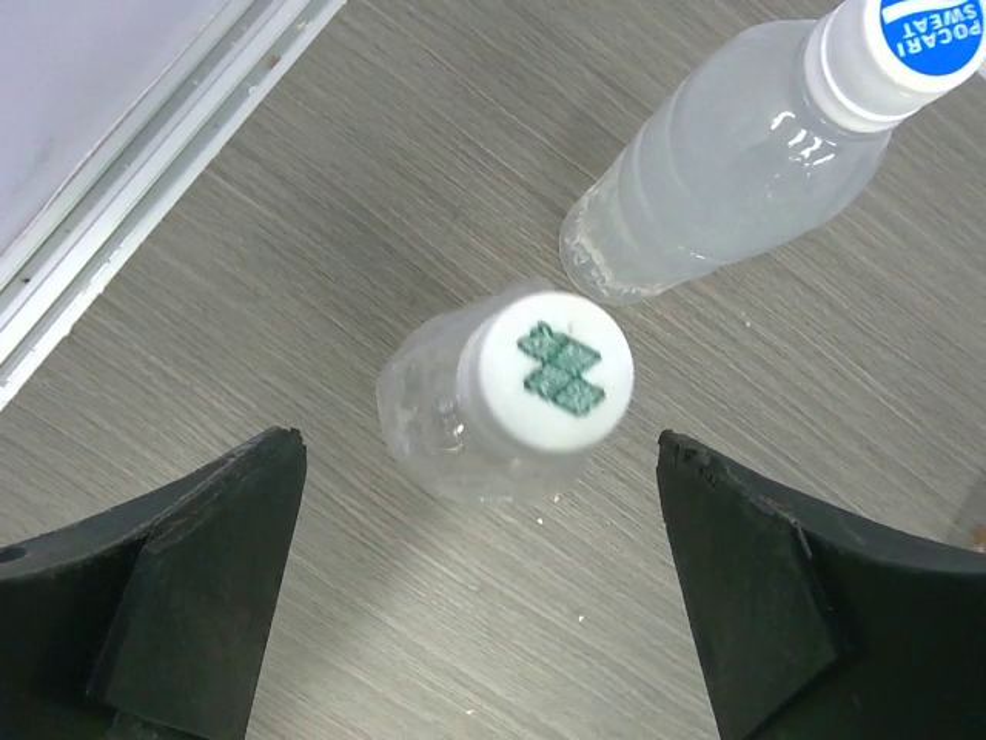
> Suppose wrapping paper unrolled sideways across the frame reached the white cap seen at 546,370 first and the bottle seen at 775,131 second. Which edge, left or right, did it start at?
left
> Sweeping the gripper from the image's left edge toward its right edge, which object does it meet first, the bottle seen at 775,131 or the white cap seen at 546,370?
the white cap
